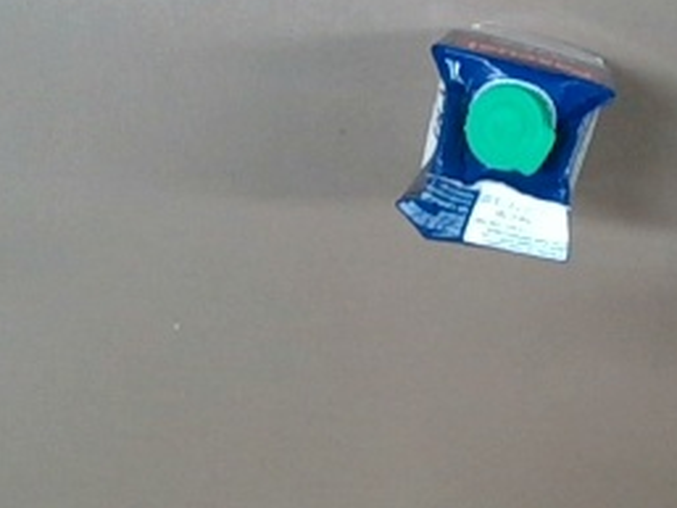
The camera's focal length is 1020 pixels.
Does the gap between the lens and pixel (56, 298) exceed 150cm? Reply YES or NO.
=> NO.
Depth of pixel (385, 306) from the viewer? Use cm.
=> I'd say 60.7cm.
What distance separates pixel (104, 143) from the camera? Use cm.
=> 61.8cm or so.
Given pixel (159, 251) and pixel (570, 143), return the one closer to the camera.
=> Pixel (570, 143) is closer.
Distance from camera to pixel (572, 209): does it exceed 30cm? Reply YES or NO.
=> YES.
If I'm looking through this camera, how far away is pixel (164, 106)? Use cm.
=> Roughly 60.5cm.
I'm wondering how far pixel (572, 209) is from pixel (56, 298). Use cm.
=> Roughly 31.2cm.
